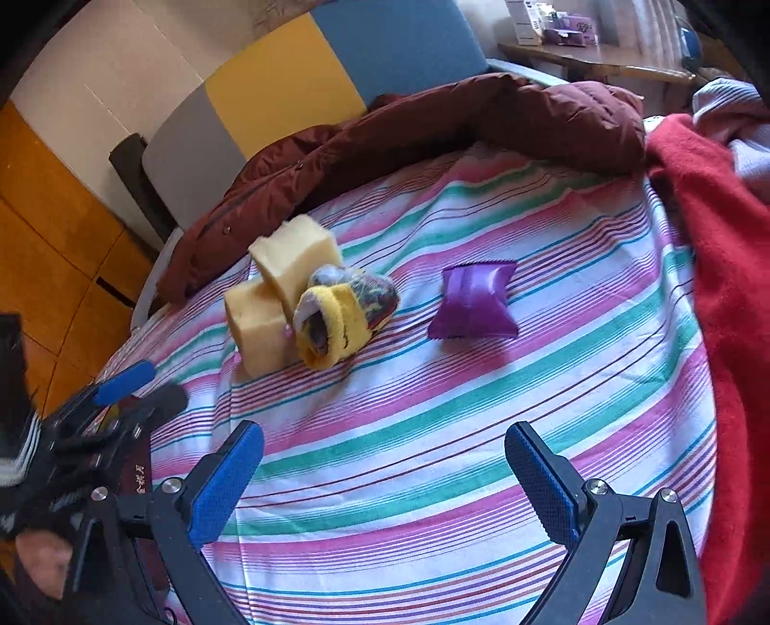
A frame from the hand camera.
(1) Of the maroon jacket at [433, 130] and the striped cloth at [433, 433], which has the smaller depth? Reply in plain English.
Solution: Comparing the maroon jacket at [433, 130] and the striped cloth at [433, 433], the smaller distance from the camera belongs to the striped cloth.
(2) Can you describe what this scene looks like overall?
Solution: A gripper with two jaws reaches over a surface covered with a striped sheet, on which a few small items are resting. A puffy garment lies along the far edge in front of a padded backrest, and a blanket or garment hangs at the right. Part of another gripper is visible at the left, and a small table with boxes stands in the background.
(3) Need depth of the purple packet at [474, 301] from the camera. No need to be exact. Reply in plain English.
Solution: In this image, the depth of the purple packet at [474, 301] is roughly 0.17 m.
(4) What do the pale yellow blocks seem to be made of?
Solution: Foam or sponge
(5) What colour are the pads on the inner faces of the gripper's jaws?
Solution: Blue
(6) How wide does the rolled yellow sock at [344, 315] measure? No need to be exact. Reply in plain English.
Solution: A gripper closing on the rolled yellow sock at [344, 315] needs an opening of about 0.07 m.
